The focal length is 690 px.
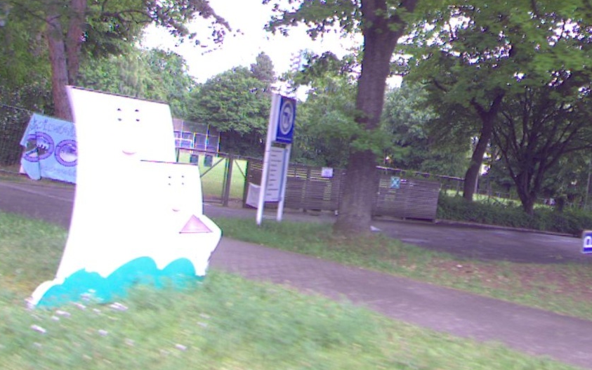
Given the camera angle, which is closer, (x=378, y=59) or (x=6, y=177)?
(x=378, y=59)

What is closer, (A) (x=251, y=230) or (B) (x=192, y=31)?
(A) (x=251, y=230)

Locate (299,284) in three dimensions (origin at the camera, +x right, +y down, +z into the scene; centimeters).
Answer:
(8, 132, 973)

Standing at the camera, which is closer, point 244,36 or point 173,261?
point 173,261

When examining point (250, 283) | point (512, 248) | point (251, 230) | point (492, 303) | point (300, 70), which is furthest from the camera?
point (300, 70)

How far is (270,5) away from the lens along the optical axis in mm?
19349

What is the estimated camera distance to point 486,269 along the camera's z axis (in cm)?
1303

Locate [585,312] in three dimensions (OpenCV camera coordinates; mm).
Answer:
(4419, 1908, 10039)

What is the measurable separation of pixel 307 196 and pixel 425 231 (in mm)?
4557

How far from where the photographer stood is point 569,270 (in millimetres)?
14079

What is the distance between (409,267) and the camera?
41.8 ft

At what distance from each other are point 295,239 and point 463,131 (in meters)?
18.9

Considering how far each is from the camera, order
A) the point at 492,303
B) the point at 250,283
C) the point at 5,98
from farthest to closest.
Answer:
the point at 5,98 → the point at 492,303 → the point at 250,283

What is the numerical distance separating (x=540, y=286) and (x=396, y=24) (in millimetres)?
6311

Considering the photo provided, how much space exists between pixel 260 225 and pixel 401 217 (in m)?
12.9

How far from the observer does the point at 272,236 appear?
14176mm

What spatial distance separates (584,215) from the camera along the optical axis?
106 feet

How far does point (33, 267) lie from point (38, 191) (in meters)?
11.8

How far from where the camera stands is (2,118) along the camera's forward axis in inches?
899

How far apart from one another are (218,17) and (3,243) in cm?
1640

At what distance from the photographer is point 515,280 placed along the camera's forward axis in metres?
12.2

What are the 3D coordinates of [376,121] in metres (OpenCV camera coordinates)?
(1.73, -1.31, 14.89)

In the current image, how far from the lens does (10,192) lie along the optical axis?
17.9 m
